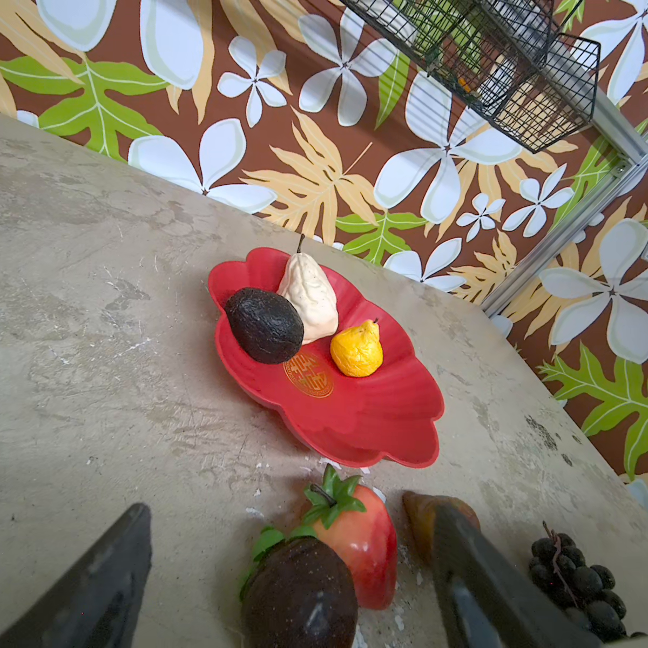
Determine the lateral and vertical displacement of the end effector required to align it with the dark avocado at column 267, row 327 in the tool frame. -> Left: 1.8 centimetres and down: 5.9 centimetres.
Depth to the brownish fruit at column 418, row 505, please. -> 29.6 centimetres.
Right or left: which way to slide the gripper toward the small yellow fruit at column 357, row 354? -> Right.
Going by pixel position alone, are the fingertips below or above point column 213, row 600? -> Above.
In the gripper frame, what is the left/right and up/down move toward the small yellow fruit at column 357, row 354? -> Right: 7.2 centimetres and down: 11.2 centimetres.
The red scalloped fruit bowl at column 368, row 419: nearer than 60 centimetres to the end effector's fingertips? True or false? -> True.
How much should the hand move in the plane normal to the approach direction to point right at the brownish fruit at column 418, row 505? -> Right: 10.6 centimetres and down: 17.1 centimetres.
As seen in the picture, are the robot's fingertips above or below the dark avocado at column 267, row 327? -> Below.
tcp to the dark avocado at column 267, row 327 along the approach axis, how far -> 21.8 centimetres.
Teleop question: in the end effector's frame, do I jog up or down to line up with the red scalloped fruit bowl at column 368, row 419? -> Down.
